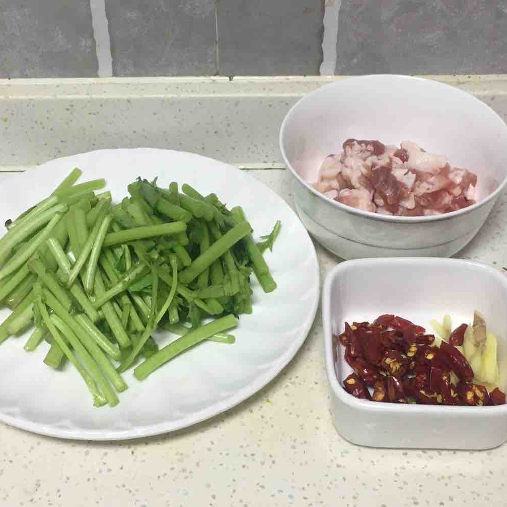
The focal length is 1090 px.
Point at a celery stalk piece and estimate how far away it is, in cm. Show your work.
Position in the image: (182, 345)
Edges: (134, 374), (233, 316)
Span in pixels = √((233 - 134)² + (374 - 316)²) = 115 px
Physical span ≈ 5.0 cm
Distance from the camera = focal length × physical span / span in pixels = 1090 × 5.0 / 115 = 47.4 cm
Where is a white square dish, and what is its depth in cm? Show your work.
Position in the image: (421, 306)
Edges: (354, 261), (502, 442)
Span in pixels = √((502 - 354)² + (442 - 261)²) = 234 px
Physical span ≈ 9.9 cm
Distance from the camera = focal length × physical span / span in pixels = 1090 × 9.9 / 234 = 46.1 cm
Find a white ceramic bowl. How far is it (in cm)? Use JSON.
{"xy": [393, 125], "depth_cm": 54.3}
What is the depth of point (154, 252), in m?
0.47
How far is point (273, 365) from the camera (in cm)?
45.3
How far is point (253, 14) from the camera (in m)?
0.52
